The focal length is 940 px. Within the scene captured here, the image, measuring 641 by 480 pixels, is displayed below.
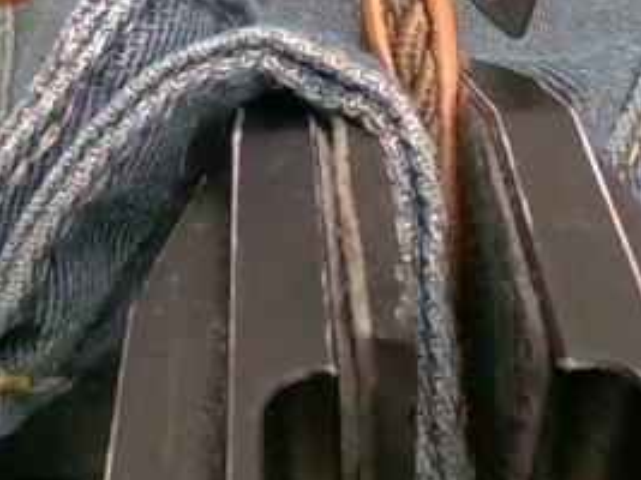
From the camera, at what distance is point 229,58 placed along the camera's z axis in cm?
7.9

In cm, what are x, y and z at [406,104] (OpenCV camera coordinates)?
(0.7, -1.1, 7.4)

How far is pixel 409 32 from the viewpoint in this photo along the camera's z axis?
0.085m

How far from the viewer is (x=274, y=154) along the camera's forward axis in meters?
0.072

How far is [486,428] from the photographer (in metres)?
0.070

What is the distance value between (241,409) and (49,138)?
0.114 ft

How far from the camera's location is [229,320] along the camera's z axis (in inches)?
2.44

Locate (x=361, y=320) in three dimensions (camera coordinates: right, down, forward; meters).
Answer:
(0.003, 0.005, 0.063)

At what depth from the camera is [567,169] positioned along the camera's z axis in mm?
70

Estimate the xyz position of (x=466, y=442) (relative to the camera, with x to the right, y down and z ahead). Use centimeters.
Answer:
(1.1, 1.5, 7.1)

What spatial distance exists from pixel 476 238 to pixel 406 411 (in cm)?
1.5

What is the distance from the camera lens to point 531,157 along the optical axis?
2.77 inches

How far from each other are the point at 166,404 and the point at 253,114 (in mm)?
27

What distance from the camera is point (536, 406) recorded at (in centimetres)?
6.2

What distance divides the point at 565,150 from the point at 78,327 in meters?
0.045

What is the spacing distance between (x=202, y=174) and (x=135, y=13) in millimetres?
15

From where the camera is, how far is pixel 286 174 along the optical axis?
0.229 ft
